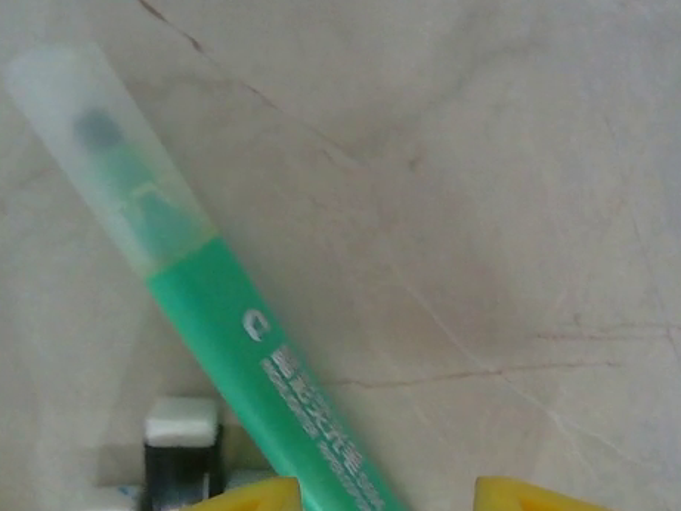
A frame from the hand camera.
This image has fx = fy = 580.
If the robot shifts sideways to the camera's left, does it go toward or away from the frosted cap at x=104, y=154?
Toward.
Would a coin placed midway between the frosted cap at x=104, y=154 and the green pen at x=288, y=405 be on the left of the green pen at x=288, y=405 in the photo?
Yes.
Plotting raw top-origin pixel (x, y) centers on a standard y-up chart, which point sits nearer the chart's top, the green pen at x=288, y=405 or the frosted cap at x=104, y=154?
The green pen.
